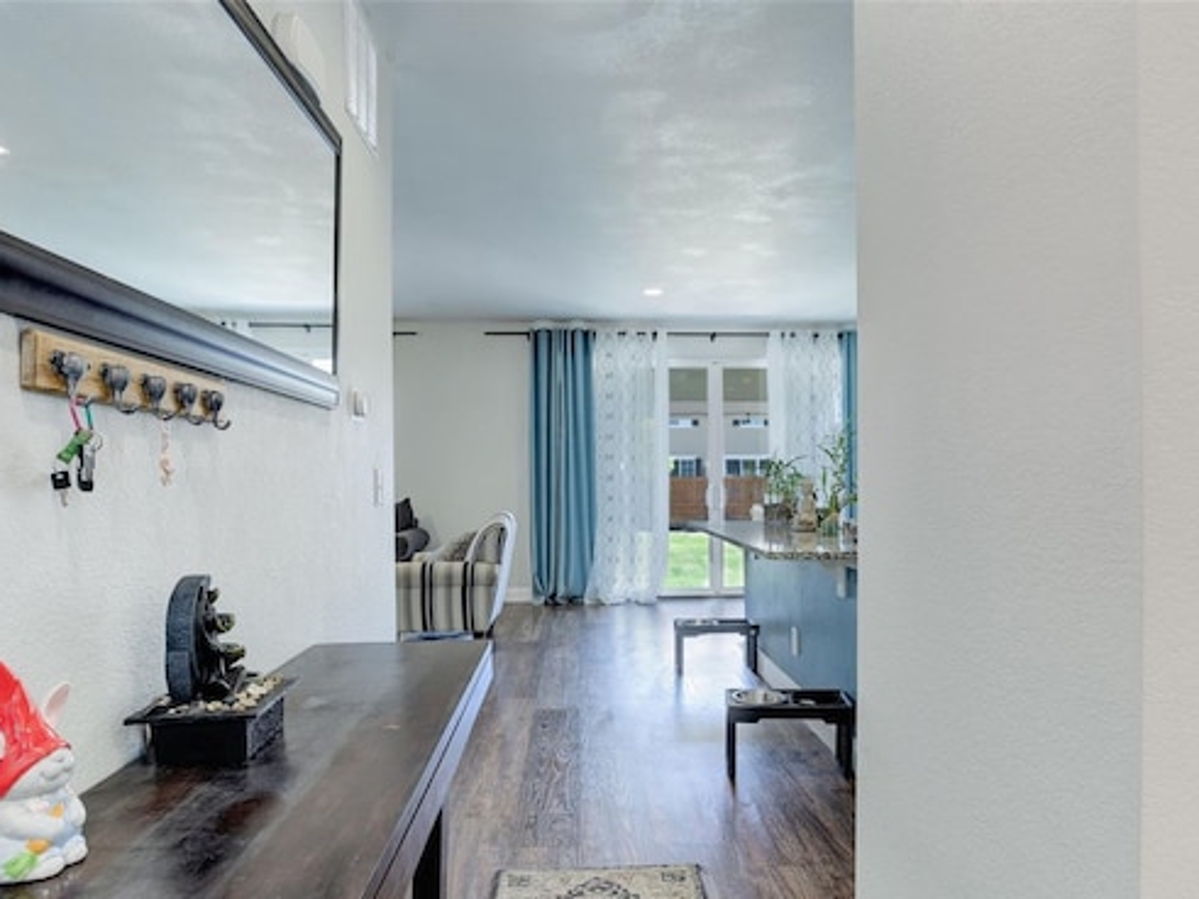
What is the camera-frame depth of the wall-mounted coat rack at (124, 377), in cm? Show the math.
Edges: (19, 353), (226, 406)
Actual size parallel to the image plane ≈ 27.7 cm
Size in the image = √((226 − 19)² + (406 − 353)²) = 214 px
Focal length ≈ 850 px
Distance = focal length × actual size ÷ size in the image = 850 × 27.7 ÷ 214 = 110.0 cm
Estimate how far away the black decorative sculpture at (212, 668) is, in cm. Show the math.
Edges: (206, 575), (206, 768)
Actual size parallel to the image plane ≈ 26.7 cm
Size in the image = 768 − 575 = 193 px
Distance = focal length × actual size ÷ size in the image = 850 × 26.7 ÷ 193 = 117.6 cm
